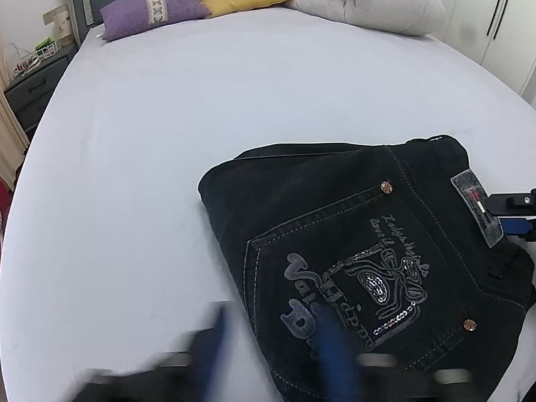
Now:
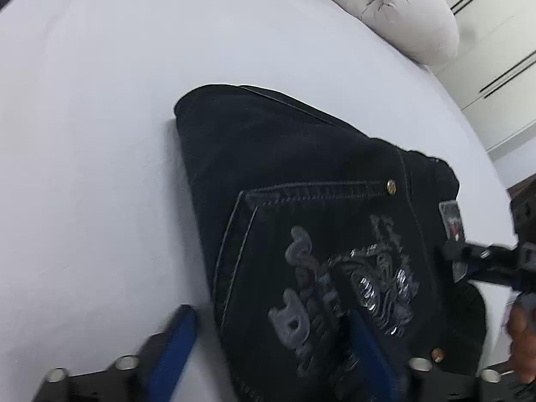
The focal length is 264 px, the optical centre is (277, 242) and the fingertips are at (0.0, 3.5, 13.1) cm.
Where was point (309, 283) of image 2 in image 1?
[310, 290]
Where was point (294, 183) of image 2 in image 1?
[286, 221]
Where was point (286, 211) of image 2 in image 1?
[283, 244]
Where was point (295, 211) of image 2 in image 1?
[292, 241]
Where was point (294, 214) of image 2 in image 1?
[290, 243]
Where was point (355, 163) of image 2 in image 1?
[343, 182]
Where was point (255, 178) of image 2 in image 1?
[260, 225]
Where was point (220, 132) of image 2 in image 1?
[228, 198]
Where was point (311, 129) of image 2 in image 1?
[298, 170]
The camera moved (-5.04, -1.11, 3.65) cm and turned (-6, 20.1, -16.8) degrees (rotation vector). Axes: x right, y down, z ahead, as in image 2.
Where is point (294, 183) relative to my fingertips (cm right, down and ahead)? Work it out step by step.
Match in image 1: (286, 221)
Lens distortion: small
Without the rotation = (286, 221) rotated by (6, -20.1, 16.8) degrees = (202, 181)
Parallax in x = 202 - 294 = -92 px
Pixels from centre = 202 - 277 = -75 px
Depth = (focal length × move right - pixels from centre × move ahead) / parallax = (264 × (-5.04) - (-75) × 3.65) / (-92) = (-1330.56 - (-273.75)) / (-92) = -1056.81 / (-92) = 11.5 cm
Right of the camera = (x - centre x) × depth / focal length = (294 - 277) × 11.5 / 264 = 0.7 cm
Down from the camera = (y - centre y) × depth / focal length = (183 - 242) × 11.5 / 264 = -2.6 cm
Offset = (right, down, depth) - fingertips = (0.7, -2.6, 11.5) - (0.0, 3.5, 13.1) = (0.7, -6.1, -1.6) cm
If I closed now, would that point be between the fingertips? no
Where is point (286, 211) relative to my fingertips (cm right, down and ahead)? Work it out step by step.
Match in image 1: (283, 244)
Lens distortion: small
Without the rotation = (283, 244) rotated by (6, -20.1, 16.8) degrees = (192, 203)
Parallax in x = 192 - 286 = -94 px
Pixels from centre = 192 - 277 = -85 px
Depth = (focal length × move right - pixels from centre × move ahead) / parallax = (264 × (-5.04) - (-85) × 3.65) / (-94) = (-1330.56 - (-310.25)) / (-94) = -1020.31 / (-94) = 10.9 cm
Right of the camera = (x - centre x) × depth / focal length = (286 - 277) × 10.9 / 264 = 0.4 cm
Down from the camera = (y - centre y) × depth / focal length = (211 - 242) × 10.9 / 264 = -1.3 cm
Offset = (right, down, depth) - fingertips = (0.4, -1.3, 10.9) - (0.0, 3.5, 13.1) = (0.4, -4.8, -2.2) cm
If I closed now, would that point be between the fingertips? no
